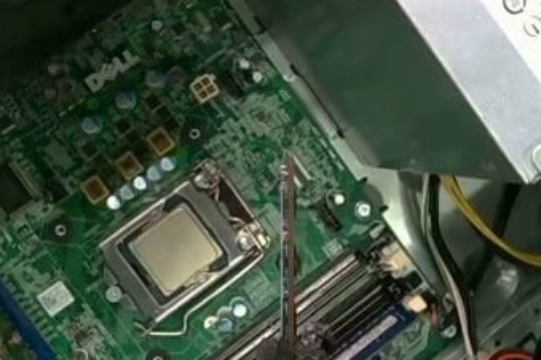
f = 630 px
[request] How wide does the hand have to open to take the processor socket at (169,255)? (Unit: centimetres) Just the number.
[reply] 4.7
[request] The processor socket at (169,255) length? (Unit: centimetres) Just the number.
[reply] 6.7
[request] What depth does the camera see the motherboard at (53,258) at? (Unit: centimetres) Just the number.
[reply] 28.7
